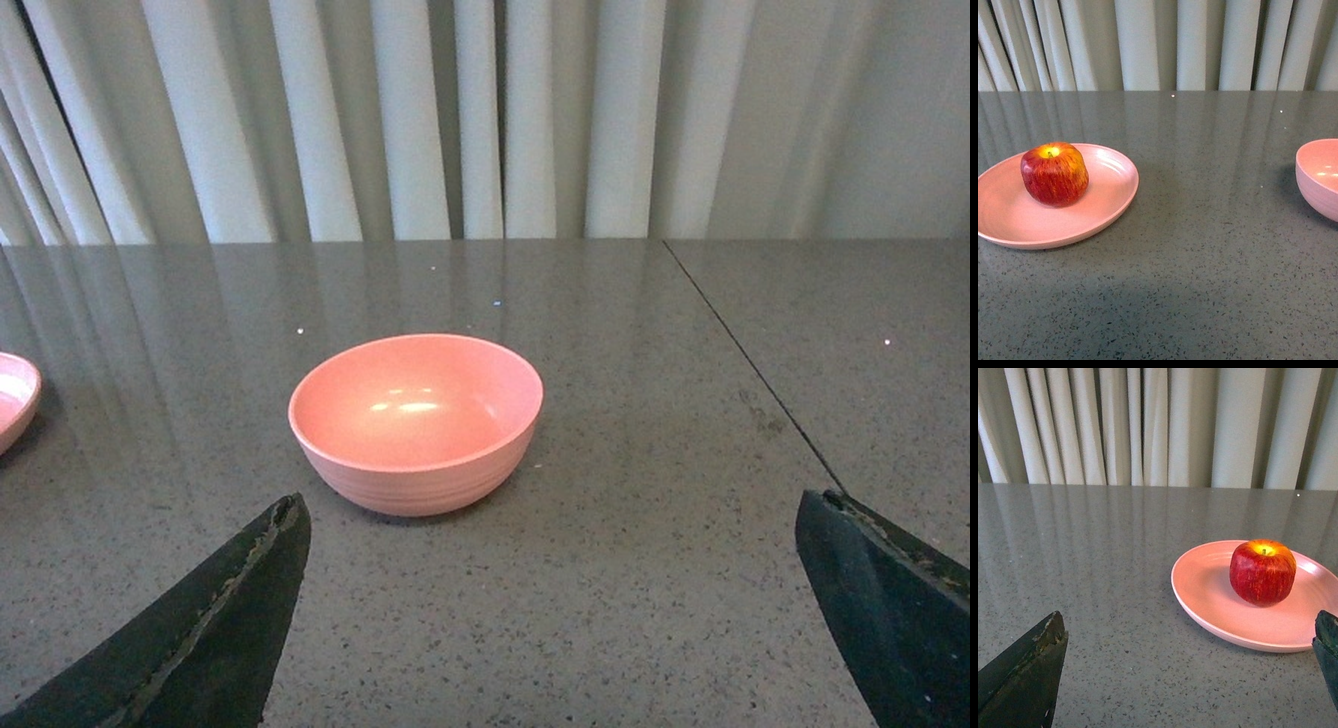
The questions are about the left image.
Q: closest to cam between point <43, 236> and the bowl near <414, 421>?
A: bowl near <414, 421>
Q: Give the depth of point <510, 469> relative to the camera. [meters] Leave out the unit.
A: 0.311
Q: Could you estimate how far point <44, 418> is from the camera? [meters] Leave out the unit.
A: 0.407
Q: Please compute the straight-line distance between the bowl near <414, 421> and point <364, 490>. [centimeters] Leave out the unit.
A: 10.2
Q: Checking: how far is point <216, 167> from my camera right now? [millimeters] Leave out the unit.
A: 679
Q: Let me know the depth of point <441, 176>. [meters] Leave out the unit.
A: 0.690
